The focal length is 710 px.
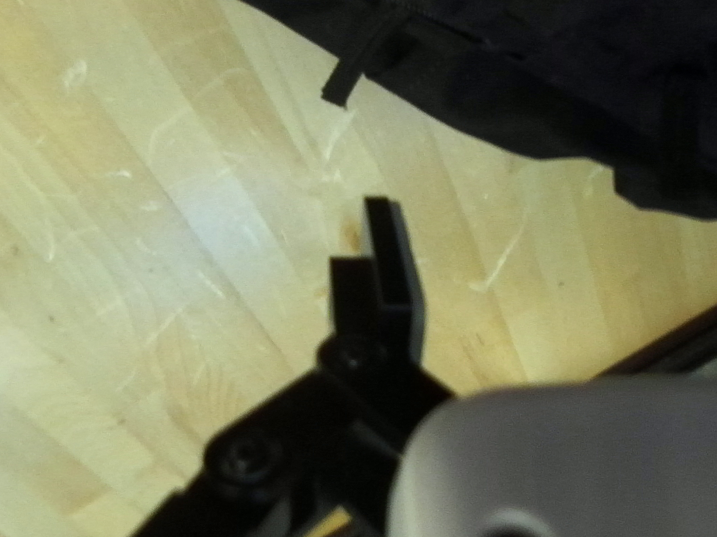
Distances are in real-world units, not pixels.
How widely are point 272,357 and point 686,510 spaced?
0.30 metres

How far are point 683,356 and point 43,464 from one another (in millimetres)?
382

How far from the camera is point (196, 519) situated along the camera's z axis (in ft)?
0.31

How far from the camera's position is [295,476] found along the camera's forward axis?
10.5cm

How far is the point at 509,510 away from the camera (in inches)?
3.04

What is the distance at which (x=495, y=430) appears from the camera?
0.09 m

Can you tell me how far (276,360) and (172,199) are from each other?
0.362 ft

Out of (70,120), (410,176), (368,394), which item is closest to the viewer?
(368,394)

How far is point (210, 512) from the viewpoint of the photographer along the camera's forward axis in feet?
0.32

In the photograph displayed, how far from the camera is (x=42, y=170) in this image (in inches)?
10.40

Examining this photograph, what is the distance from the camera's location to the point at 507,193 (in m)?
0.35

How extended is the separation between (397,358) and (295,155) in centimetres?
19.8

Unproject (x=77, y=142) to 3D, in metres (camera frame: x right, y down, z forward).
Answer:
(-0.107, -0.048, 0.263)

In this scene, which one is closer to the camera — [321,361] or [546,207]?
[321,361]

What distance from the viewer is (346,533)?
1.496 feet

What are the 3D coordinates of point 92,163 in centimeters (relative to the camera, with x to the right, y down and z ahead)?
(-10.4, -4.1, 27.0)

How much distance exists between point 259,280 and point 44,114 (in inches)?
4.80

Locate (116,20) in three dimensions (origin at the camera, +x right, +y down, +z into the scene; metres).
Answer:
(-0.086, -0.088, 0.243)

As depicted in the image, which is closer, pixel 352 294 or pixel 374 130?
pixel 352 294

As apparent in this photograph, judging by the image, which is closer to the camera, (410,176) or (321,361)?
(321,361)

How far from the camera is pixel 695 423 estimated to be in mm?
87

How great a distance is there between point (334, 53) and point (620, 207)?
0.20 metres

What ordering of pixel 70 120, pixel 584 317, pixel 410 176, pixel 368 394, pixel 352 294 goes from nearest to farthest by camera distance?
pixel 368 394
pixel 352 294
pixel 70 120
pixel 410 176
pixel 584 317
